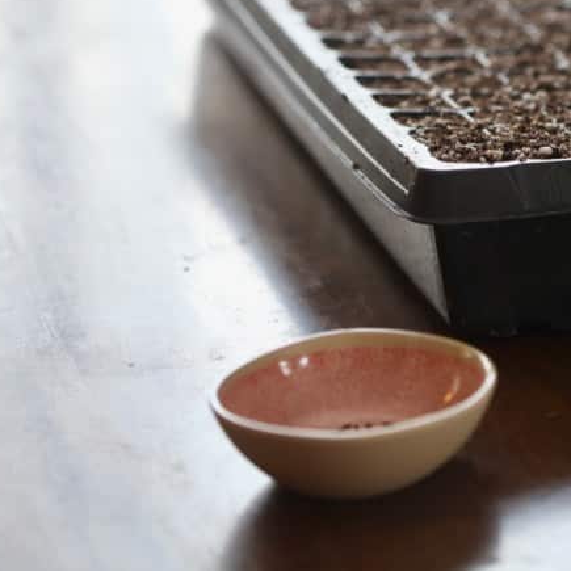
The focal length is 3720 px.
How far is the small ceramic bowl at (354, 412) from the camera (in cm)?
128.8
